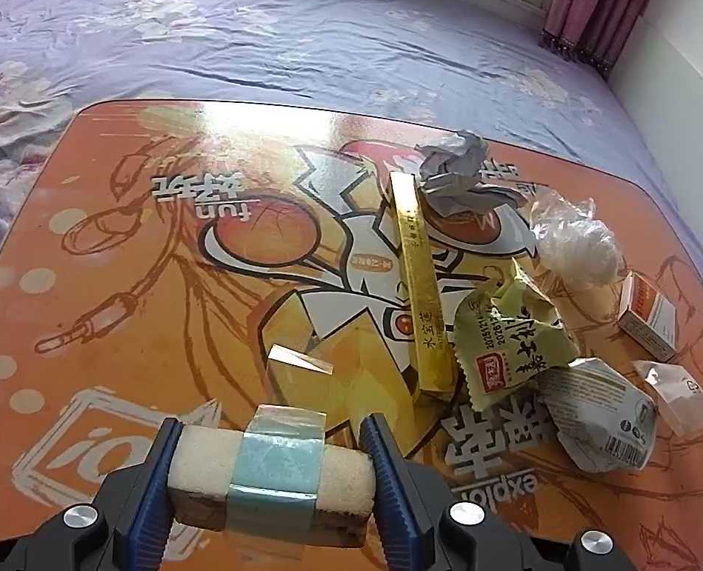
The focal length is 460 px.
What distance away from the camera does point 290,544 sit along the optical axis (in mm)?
97

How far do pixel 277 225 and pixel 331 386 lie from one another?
0.334 feet

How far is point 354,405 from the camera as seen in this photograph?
0.639 feet

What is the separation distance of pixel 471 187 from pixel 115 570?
26.5 centimetres

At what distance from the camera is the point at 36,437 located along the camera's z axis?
0.147m

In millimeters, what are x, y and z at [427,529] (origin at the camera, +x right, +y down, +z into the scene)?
(15, 43, 73)

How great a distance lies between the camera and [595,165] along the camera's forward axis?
98.5cm

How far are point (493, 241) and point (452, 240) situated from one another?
3.3 cm

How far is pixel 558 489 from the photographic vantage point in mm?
191

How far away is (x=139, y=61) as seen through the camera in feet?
2.652

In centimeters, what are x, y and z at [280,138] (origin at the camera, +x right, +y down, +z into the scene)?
(-4.8, -10.5, 31.1)

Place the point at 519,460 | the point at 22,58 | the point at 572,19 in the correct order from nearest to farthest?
the point at 519,460, the point at 22,58, the point at 572,19

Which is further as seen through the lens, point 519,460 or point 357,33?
point 357,33

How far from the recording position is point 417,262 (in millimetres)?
241

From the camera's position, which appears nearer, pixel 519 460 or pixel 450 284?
pixel 519 460

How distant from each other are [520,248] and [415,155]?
4.18 inches

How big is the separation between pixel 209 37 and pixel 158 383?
1.016 meters

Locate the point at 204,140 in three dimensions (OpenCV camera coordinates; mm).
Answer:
(-99, -102, 293)

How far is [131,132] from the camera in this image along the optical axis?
28.4cm

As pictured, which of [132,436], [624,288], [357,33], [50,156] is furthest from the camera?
[357,33]

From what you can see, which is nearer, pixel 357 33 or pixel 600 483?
pixel 600 483

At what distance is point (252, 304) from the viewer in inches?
8.48

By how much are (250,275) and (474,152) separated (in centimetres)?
15.4
